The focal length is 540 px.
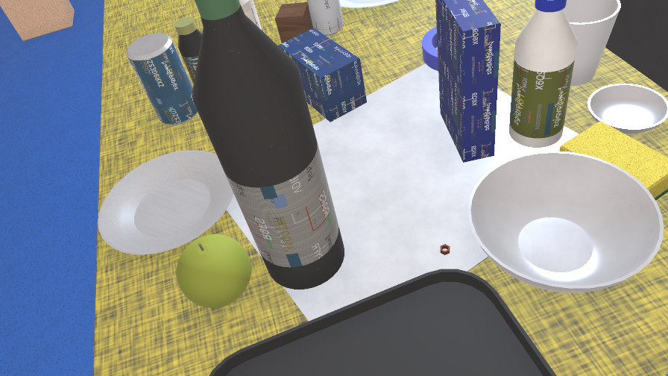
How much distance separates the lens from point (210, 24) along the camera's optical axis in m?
0.383

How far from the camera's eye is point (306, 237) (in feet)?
1.680

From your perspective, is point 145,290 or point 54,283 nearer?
point 145,290

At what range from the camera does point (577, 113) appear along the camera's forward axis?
683 mm

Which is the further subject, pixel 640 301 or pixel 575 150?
pixel 575 150

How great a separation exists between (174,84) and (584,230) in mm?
566

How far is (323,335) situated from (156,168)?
35.0 cm

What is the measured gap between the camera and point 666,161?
0.558m

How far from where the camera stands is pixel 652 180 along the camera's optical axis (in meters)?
0.543

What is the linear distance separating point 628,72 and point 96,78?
224.1 cm

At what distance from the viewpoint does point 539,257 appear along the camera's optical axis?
1.769 ft

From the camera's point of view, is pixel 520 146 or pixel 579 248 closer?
pixel 579 248

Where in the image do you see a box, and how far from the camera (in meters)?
[468, 74], 0.566 meters

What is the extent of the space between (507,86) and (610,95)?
130mm

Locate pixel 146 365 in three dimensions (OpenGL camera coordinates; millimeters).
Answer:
(-187, -177, -537)

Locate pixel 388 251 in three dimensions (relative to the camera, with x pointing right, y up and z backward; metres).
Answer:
(0.058, -0.069, -0.581)

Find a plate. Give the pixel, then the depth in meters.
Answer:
[165, 203], 0.691 meters

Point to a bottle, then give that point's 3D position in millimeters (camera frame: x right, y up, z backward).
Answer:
[542,76], at (224, 120, -580)

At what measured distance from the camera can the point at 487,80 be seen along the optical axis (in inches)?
22.61

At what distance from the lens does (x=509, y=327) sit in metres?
0.493
